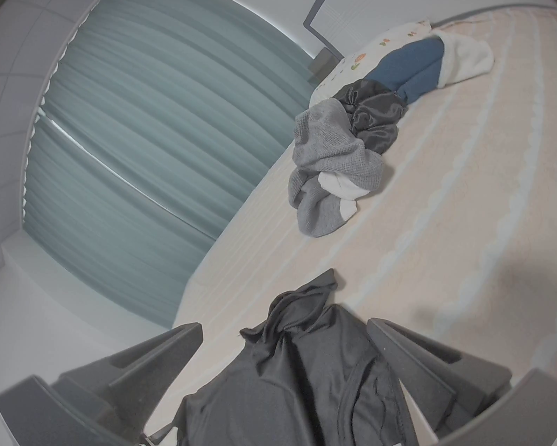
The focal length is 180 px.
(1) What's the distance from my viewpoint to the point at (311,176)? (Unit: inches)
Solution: 13.6 in
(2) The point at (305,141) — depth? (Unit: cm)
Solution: 31.7 cm
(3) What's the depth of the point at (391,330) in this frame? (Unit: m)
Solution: 0.069 m
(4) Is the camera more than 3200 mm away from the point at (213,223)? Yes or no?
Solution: no
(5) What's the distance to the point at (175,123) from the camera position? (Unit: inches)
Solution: 46.3 in
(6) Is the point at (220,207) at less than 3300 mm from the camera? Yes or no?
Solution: yes
